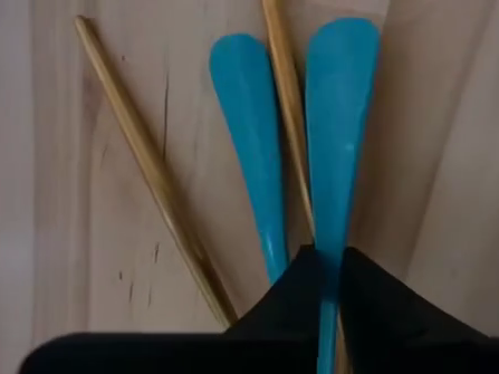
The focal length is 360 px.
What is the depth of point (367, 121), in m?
0.099
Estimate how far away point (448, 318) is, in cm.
6.5
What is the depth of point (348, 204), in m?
0.094
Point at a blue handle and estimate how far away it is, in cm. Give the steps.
Location: (239, 65)
Edges: (231, 34), (284, 229)
Span in pixels = √((284 − 231)² + (229 − 34)²) = 202 px
Real span ≈ 5.3 cm
Depth = focal length × real span / span in pixels = 360 × 5.3 / 202 = 9.4 cm
